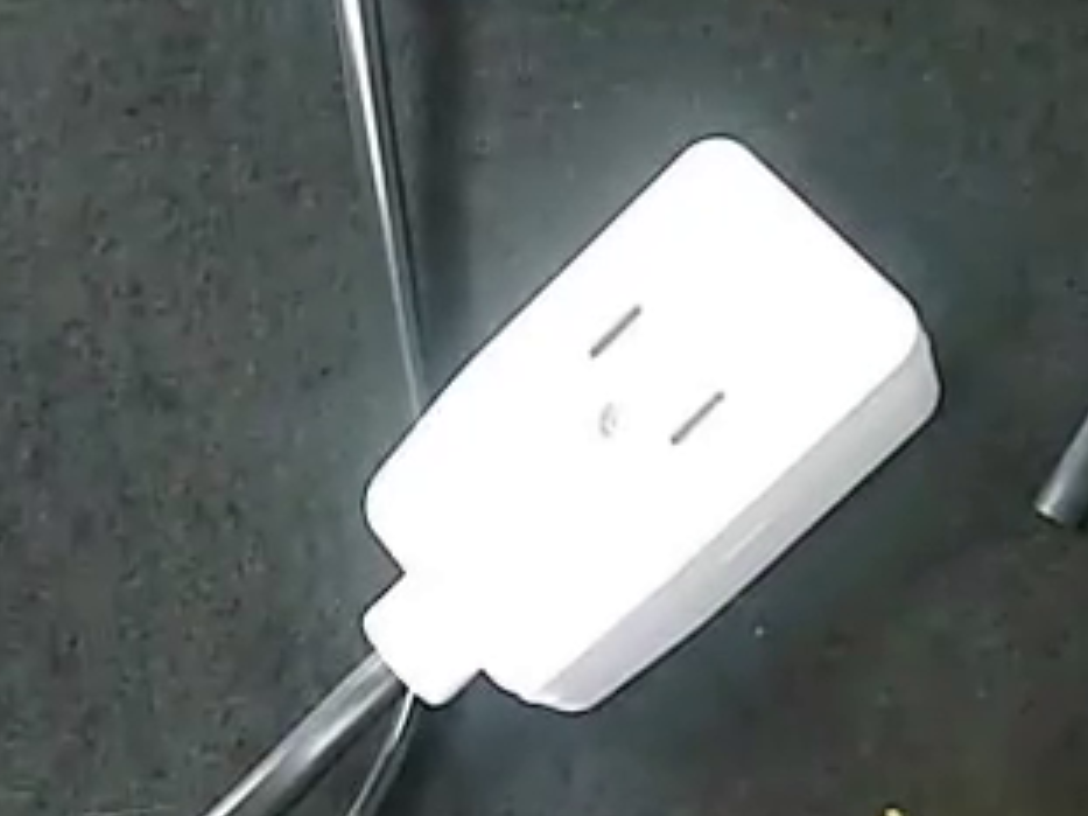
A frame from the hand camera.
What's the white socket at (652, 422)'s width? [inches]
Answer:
1.3in
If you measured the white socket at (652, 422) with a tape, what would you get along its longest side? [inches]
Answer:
2.2in
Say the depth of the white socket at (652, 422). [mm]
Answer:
142mm
